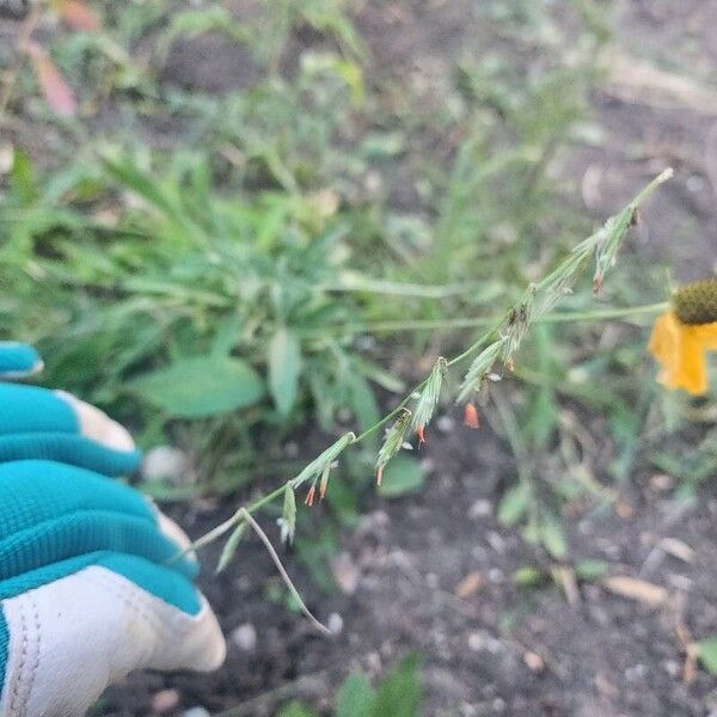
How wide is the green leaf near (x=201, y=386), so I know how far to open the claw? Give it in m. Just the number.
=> 0.030
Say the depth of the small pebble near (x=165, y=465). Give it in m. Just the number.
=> 0.654
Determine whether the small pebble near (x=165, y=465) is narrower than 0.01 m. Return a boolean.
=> False
